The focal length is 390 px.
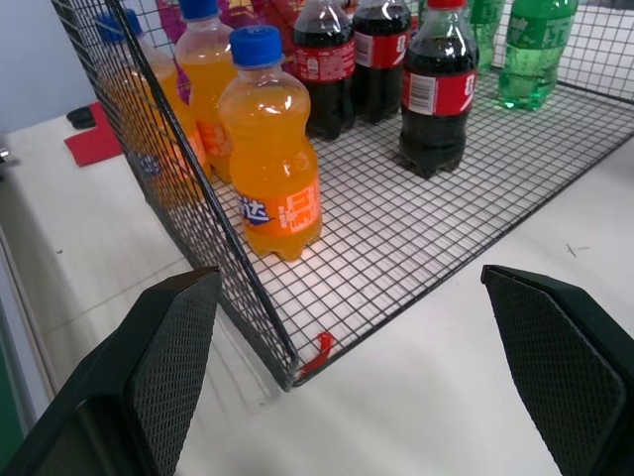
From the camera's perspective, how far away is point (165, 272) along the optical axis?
302mm

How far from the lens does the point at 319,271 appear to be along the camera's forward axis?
291 mm

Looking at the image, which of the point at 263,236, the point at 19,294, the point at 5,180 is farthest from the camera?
the point at 5,180

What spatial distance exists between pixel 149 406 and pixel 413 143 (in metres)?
0.320

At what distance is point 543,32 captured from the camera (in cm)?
37.3

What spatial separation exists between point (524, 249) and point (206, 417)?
24.5cm

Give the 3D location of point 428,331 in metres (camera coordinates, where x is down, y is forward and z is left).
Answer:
(0.056, 0.244, -0.069)

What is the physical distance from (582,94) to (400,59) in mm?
240

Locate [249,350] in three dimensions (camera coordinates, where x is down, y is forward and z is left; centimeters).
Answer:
(6.8, 24.5, 4.3)

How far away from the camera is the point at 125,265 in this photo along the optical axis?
12.24 inches

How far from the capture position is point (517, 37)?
1.277 ft

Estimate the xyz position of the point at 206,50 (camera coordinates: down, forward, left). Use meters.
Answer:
(-0.148, 0.296, 0.086)

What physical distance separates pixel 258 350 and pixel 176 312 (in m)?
0.174

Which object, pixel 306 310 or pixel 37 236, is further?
pixel 37 236

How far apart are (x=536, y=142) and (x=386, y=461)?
34.5cm

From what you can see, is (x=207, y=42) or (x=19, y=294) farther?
(x=207, y=42)

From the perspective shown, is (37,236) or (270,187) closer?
(270,187)

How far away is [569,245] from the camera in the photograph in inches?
11.28

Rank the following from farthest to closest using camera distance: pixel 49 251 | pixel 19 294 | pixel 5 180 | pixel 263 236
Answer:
1. pixel 5 180
2. pixel 49 251
3. pixel 263 236
4. pixel 19 294

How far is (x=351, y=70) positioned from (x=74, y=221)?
29.6 cm

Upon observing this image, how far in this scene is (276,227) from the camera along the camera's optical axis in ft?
0.890

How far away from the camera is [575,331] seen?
0.222 ft

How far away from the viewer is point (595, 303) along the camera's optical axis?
73mm
